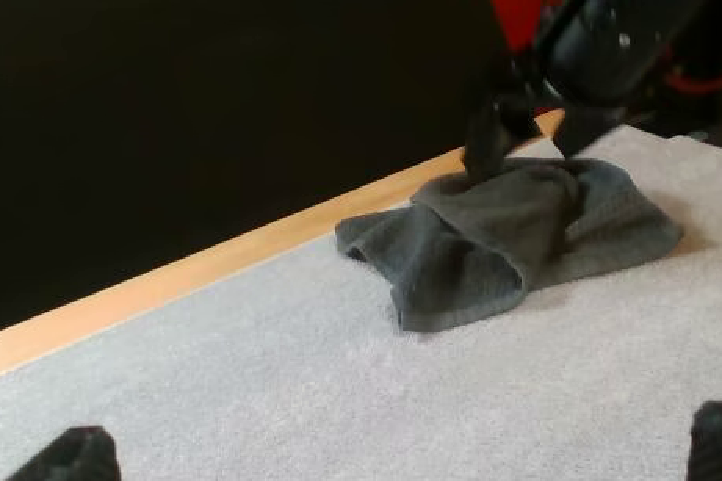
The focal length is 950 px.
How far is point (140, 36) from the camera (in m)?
1.219
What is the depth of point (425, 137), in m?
1.552
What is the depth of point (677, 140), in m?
0.832
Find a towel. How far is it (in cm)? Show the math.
Location: (470, 246)
Opposite edges: (385, 275), (634, 187)
Span in the image = sqrt((634 - 385)^2 + (275 - 187)^2) = 264 px
True span ≈ 20.2 cm
Distance from the camera = focal length * true span / span in the image = 950 * 20.2 / 264 = 72.7 cm
